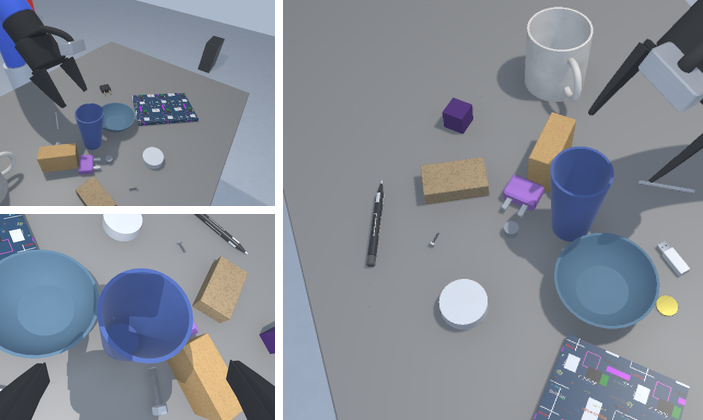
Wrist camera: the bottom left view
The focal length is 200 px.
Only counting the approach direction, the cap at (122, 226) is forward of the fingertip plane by 0.214 metres.
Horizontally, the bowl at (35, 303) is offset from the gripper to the left.
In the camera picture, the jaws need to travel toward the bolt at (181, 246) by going up.
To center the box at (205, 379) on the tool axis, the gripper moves 0.065 metres right and 0.067 metres down.
